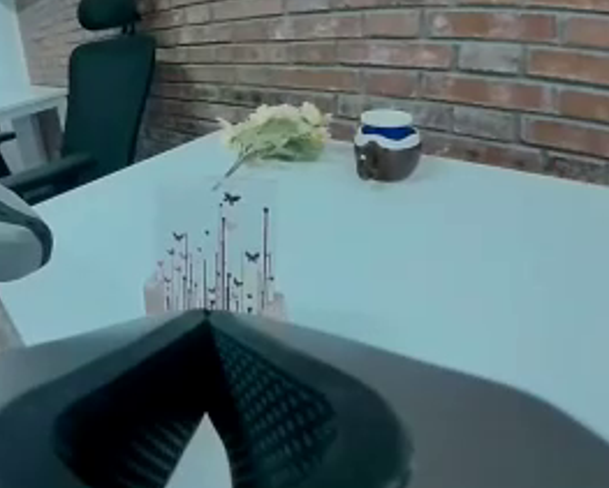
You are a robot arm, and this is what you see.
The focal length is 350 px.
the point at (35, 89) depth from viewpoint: 154.7 cm.
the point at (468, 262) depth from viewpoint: 37.0 cm.
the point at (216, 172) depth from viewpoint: 55.8 cm.
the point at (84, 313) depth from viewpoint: 29.5 cm.
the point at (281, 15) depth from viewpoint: 69.0 cm.
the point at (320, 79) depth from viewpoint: 73.7 cm.
